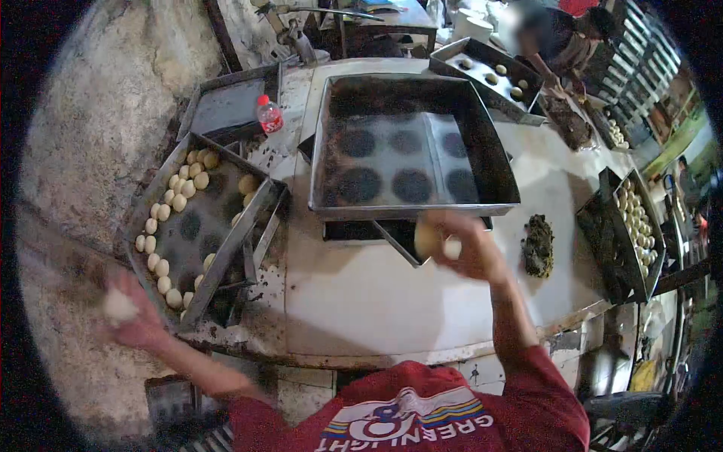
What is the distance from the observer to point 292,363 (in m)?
0.47

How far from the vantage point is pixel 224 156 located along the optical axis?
510mm

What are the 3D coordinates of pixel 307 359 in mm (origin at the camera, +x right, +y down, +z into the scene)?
(-150, 315, 473)

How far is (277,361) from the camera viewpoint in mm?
466

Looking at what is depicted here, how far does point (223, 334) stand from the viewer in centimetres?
49.8

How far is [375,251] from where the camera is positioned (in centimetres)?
55.6

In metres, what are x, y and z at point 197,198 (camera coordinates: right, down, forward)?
(-0.465, -0.079, 0.492)

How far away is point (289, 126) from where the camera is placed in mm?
723

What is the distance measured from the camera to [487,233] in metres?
0.27

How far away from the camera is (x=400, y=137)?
531 mm

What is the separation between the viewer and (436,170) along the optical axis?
49.2 centimetres

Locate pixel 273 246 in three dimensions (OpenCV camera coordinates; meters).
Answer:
(-0.262, 0.051, 0.581)
